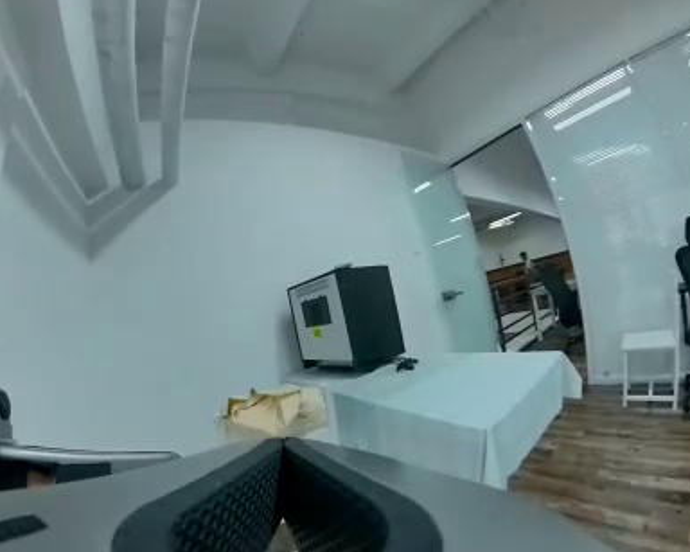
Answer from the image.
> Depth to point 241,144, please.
about 1.69 meters
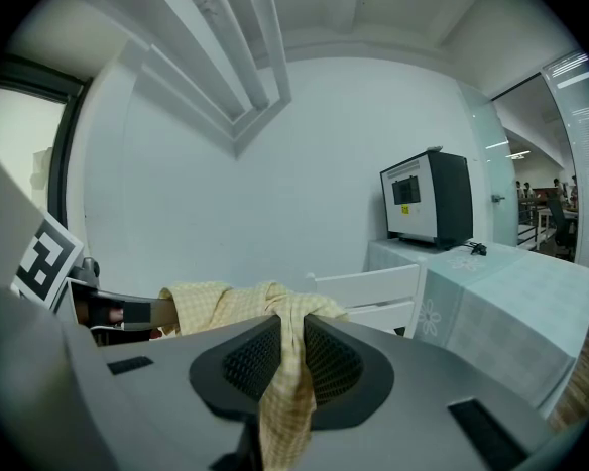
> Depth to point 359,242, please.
about 1.12 meters
